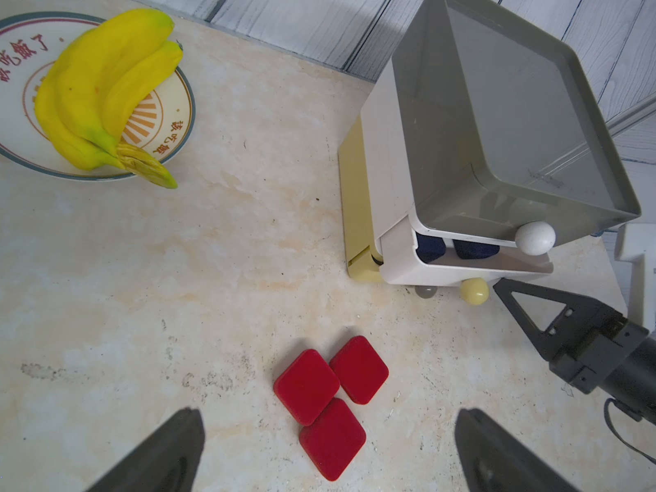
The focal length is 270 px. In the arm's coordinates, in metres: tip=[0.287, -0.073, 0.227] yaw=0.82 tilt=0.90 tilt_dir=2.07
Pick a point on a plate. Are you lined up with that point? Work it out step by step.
Plate: pixel (6, 58)
Going straight down, the gripper lands at: (242, 388)
Gap right in the picture ≈ -0.263 m
Gap up in the picture ≈ 0.291 m
Picture right, in the arm's axes = (cos(yaw), sin(yaw)) = (cos(0.82), sin(0.82)) = (0.682, 0.731)
Picture up, in the arm's axes = (-sin(yaw), cos(yaw)) = (-0.731, 0.682)
Move = gap right × picture right + gap up × picture up = -0.263 × (0.682, 0.731) + 0.291 × (-0.731, 0.682) = (-0.392, 0.006) m
New position = tip + move = (0.287, -0.073) + (-0.392, 0.006) = (-0.105, -0.067) m
Distance to move = √((-0.392)² + 0.006²) = 0.392 m
Lined up (within 0.02 m)? 0.392 ≥ 0.02, so no
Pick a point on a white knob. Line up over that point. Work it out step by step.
White knob: pixel (534, 238)
Going straight down, the gripper lands at: (242, 388)
Gap right in the picture ≈ 0.208 m
Gap up in the picture ≈ 0.115 m
Picture right, in the arm's axes = (cos(yaw), sin(yaw)) = (cos(0.82), sin(0.82)) = (0.682, 0.731)
Picture up, in the arm's axes = (-sin(yaw), cos(yaw)) = (-0.731, 0.682)
Move = gap right × picture right + gap up × picture up = 0.208 × (0.682, 0.731) + 0.115 × (-0.731, 0.682) = (0.058, 0.230) m
New position = tip + move = (0.287, -0.073) + (0.058, 0.230) = (0.345, 0.157) m
Distance to move = √(0.058² + 0.230²) = 0.237 m
Lined up before the move (within 0.02 m)? 0.237 ≥ 0.02, so no
